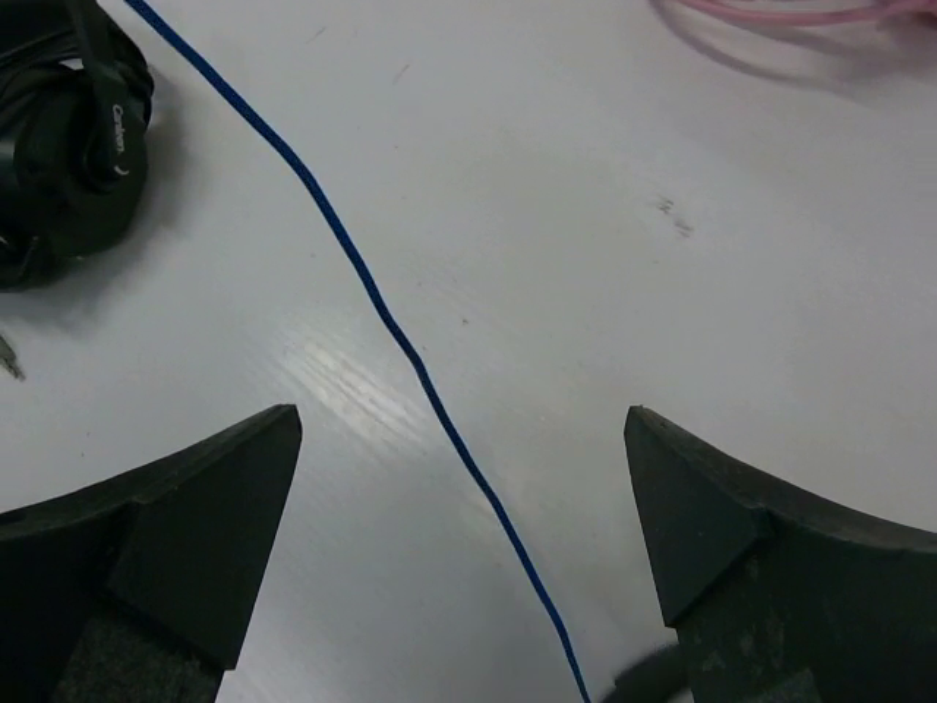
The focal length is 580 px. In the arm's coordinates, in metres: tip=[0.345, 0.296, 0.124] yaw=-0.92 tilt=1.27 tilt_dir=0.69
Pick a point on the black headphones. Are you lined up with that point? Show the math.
Black headphones: pixel (73, 117)
Going straight down, the gripper lands at: (494, 485)
Gap right in the image ≈ -0.189 m
Gap up in the image ≈ 0.158 m
Image right, in the arm's axes = (cos(yaw), sin(yaw)) = (cos(-0.92), sin(-0.92)) = (0.606, -0.796)
Image up, in the arm's axes = (-sin(yaw), cos(yaw)) = (0.796, 0.606)
Move = gap right × image right + gap up × image up = -0.189 × (0.606, -0.796) + 0.158 × (0.796, 0.606) = (0.011, 0.246) m
Target = tip + move = (0.345, 0.296) + (0.011, 0.246) = (0.356, 0.542) m
Distance to move = √(0.011² + 0.246²) = 0.246 m
Lined up (within 0.02 m)? 0.246 ≥ 0.02, so no
